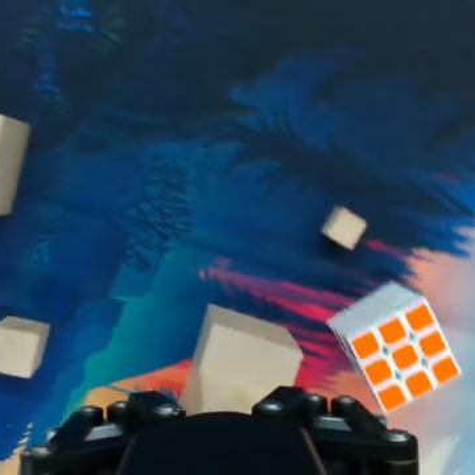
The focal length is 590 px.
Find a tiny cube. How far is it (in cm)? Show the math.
Pixel: (20, 334)
Edge pixels: (10, 374), (23, 320)
Span in pixels = sqrt((23 - 10)**2 + (374 - 320)**2) = 56 px
Actual span ~ 3.5 cm
Distance = focal length * actual span / span in pixels = 590 * 3.5 / 56 = 36.9 cm
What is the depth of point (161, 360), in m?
0.421
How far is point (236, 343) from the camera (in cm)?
36.2
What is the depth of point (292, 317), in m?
0.423
